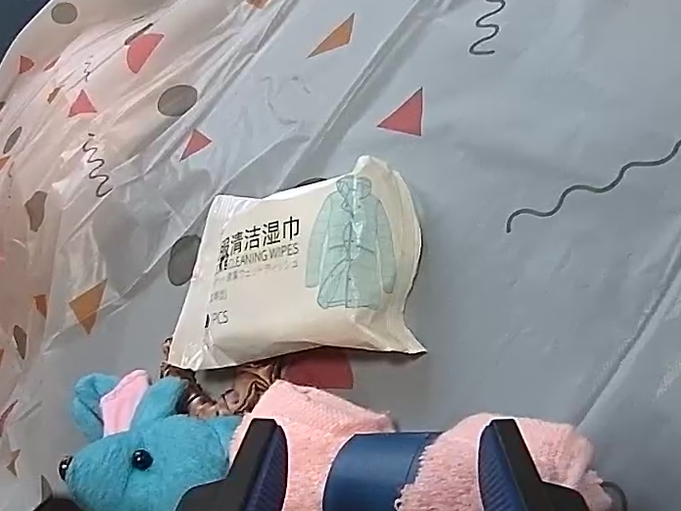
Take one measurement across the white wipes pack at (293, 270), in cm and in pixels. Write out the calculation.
Real span ≈ 6.2 cm
Endpoints: (287, 190), (299, 350)
Span in pixels = √((299 − 287)² + (350 − 190)²) = 160 px
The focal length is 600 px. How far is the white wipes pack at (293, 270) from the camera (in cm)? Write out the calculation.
Distance from the camera = focal length × real span ÷ span in pixels = 600 × 6.2 ÷ 160 = 23.2 cm
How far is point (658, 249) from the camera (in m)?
0.178
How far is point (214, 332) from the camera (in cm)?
24.8
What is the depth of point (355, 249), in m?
0.216
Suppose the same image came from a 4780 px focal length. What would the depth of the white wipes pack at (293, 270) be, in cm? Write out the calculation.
Distance from the camera = focal length × real span ÷ span in pixels = 4780 × 6.2 ÷ 160 = 185.2 cm
